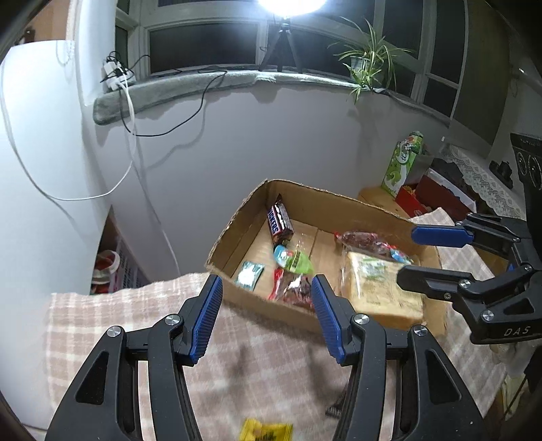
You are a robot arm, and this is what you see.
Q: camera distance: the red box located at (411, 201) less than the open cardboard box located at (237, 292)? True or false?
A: false
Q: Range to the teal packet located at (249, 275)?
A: 23.7 centimeters
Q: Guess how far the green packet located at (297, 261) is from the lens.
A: 23.7 centimeters
